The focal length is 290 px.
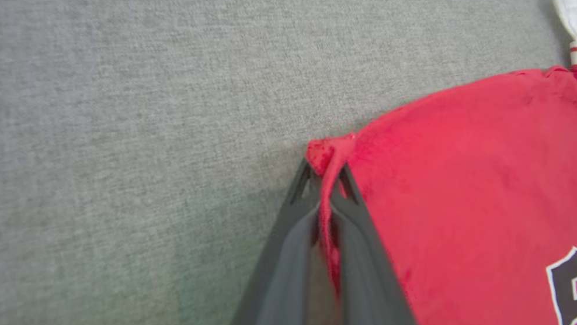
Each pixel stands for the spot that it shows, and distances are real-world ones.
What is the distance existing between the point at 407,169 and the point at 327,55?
0.066 meters

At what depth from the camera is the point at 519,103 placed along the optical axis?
0.161 m

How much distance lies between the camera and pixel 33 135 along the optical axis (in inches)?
3.75

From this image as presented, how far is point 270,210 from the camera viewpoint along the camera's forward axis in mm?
111

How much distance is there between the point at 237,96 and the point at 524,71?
187 millimetres

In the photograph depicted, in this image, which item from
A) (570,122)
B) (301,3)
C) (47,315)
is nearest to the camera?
(47,315)

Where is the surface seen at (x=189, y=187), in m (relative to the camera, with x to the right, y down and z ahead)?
(-0.035, 0.009, 0.105)

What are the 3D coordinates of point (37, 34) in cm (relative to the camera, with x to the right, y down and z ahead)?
(-8.8, -4.5, 10.1)

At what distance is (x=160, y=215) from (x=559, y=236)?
0.211m

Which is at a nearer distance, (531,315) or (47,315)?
(47,315)

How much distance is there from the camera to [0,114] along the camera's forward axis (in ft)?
0.307

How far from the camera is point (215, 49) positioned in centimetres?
11.7

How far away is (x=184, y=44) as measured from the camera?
11.4 centimetres

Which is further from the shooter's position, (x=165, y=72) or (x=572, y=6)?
(x=572, y=6)

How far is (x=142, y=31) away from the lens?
111 millimetres

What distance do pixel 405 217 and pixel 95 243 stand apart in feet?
0.383

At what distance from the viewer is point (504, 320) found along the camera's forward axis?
0.131 meters

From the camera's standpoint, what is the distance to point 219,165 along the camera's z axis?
0.357ft

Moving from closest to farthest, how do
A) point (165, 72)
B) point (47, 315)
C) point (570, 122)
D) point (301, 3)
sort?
point (47, 315) → point (165, 72) → point (301, 3) → point (570, 122)

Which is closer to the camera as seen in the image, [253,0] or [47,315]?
[47,315]

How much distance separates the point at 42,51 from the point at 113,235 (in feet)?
0.223

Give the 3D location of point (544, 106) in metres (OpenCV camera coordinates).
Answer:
(0.170, -0.037, 0.168)

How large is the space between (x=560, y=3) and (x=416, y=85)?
17.9 centimetres
